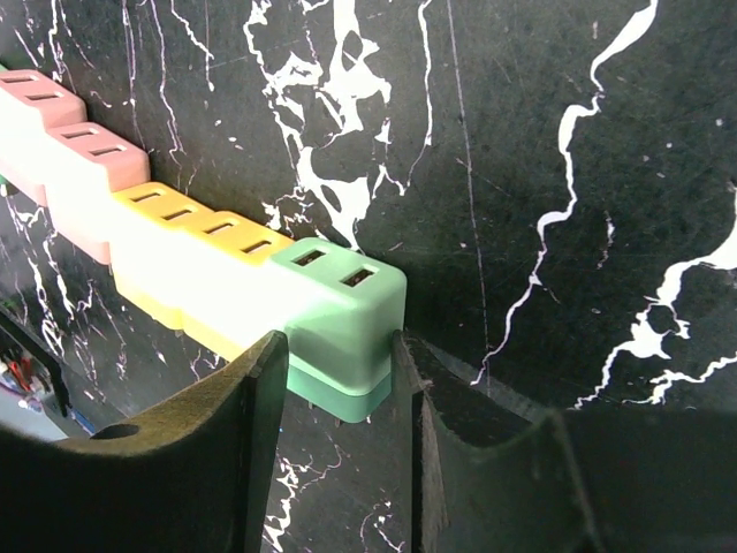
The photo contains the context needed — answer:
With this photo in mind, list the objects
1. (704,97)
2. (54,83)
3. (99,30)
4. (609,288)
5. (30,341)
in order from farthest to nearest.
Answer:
(30,341)
(54,83)
(99,30)
(609,288)
(704,97)

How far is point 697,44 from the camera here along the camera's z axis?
0.090 meters

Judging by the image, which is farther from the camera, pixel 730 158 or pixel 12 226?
pixel 12 226

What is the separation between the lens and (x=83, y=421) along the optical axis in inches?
16.55

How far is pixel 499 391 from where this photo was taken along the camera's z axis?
0.491 ft

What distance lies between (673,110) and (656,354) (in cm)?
5.6

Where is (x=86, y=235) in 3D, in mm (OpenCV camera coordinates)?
(-115, -17, 201)

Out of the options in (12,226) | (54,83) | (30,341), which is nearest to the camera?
(54,83)

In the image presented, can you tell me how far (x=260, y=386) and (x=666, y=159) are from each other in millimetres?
98

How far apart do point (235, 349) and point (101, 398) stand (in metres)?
0.263

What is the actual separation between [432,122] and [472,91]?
13 mm

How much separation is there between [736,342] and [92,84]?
23.2 cm

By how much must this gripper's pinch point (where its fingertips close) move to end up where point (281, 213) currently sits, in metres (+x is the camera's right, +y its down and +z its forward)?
(-0.020, -0.040, 0.021)

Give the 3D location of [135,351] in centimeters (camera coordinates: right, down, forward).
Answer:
(-13.8, 4.5, 29.2)

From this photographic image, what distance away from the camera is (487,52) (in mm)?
111

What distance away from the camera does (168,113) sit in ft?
0.596

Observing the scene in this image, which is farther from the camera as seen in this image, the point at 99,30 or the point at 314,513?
the point at 314,513

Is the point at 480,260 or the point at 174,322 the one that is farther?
the point at 174,322

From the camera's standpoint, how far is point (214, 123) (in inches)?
6.70

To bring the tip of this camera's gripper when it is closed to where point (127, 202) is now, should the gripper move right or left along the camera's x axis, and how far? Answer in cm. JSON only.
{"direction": "left", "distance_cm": 7.8}

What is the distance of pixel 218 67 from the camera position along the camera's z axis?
158mm

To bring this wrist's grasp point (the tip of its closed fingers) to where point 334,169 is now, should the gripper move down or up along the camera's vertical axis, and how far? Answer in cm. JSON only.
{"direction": "up", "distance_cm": 5.1}

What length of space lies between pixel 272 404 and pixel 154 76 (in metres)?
0.126

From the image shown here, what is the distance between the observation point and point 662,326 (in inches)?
4.51

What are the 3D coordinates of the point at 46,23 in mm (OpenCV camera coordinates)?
(-132, -103, 201)

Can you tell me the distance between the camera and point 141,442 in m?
0.065

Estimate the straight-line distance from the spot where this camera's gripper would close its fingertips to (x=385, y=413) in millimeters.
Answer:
50
